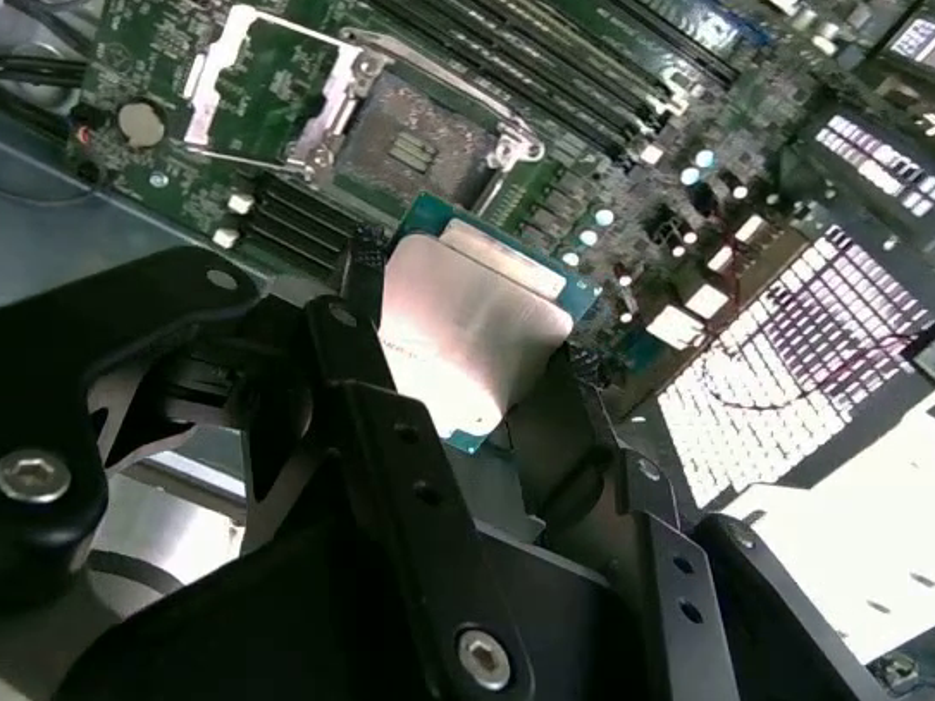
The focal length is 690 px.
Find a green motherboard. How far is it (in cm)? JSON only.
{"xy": [608, 112], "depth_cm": 29.6}
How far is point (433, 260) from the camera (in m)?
0.138
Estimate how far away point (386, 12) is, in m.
0.278
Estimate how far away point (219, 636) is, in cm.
6.1
